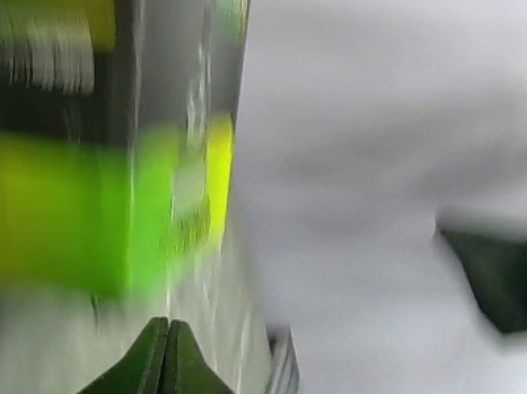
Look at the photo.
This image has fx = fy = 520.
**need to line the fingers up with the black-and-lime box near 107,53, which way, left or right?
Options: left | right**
left

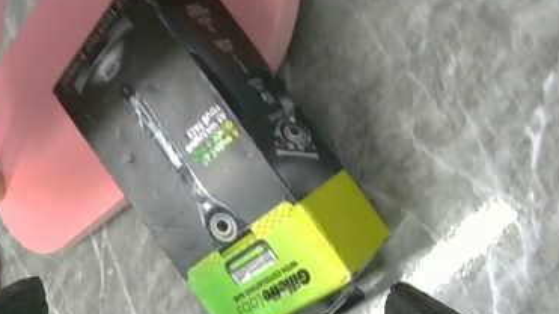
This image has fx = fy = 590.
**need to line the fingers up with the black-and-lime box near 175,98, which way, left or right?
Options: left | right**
left

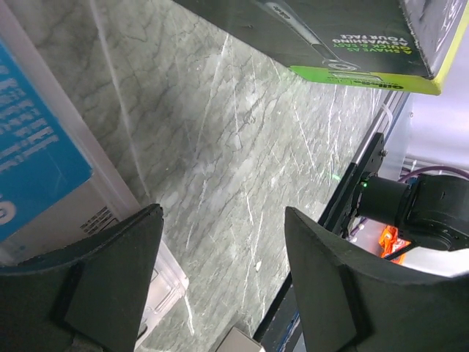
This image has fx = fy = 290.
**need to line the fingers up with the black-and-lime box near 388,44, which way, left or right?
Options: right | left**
right

